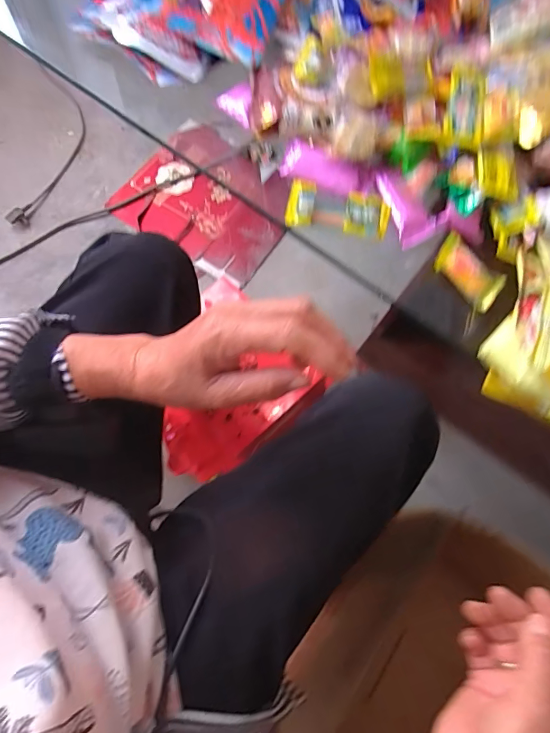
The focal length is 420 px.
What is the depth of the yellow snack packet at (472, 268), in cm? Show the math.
Endpoints: (440, 247), (497, 297)
Physical span ≈ 7.2 cm
Apparent span = √((497 - 440)² + (297 - 247)²) = 76 px
Depth = focal length × physical span / apparent span = 420 × 7.2 / 76 = 39.8 cm
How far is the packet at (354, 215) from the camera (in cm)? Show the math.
Endpoints: (287, 201), (389, 221)
Physical span ≈ 10.3 cm
Apparent span = √((389 - 287)² + (221 - 201)²) = 104 px
Depth = focal length × physical span / apparent span = 420 × 10.3 / 104 = 41.6 cm
